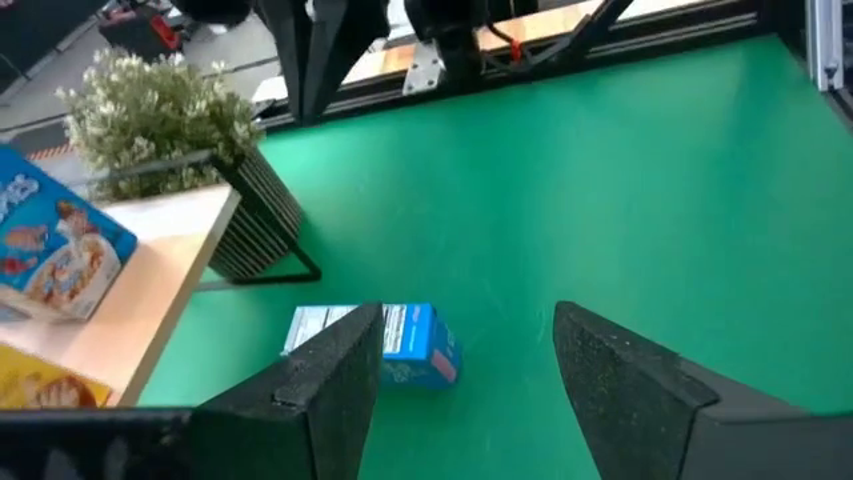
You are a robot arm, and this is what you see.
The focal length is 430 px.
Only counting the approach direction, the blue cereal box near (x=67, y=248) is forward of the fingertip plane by 17.4 cm.
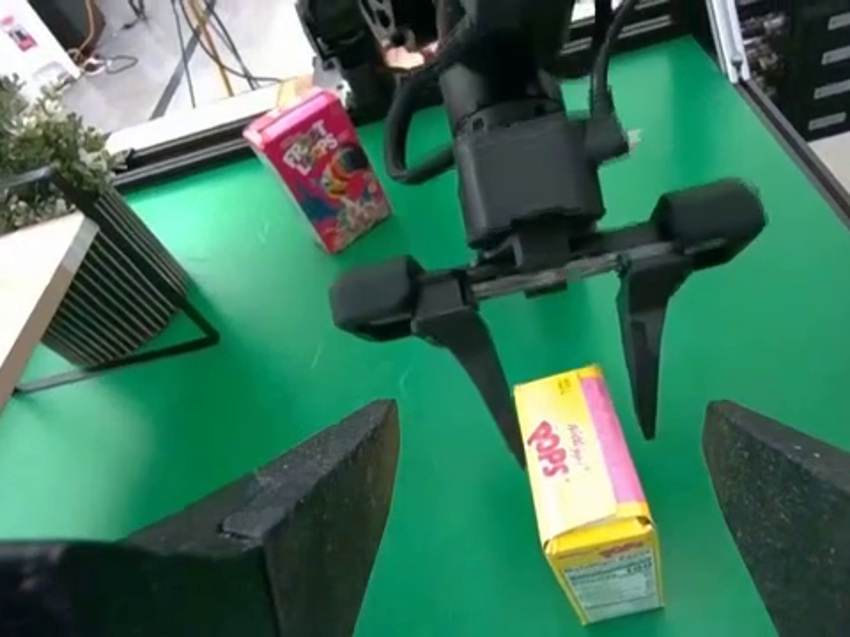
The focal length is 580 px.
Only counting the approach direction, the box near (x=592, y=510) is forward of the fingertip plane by 7.0 cm.
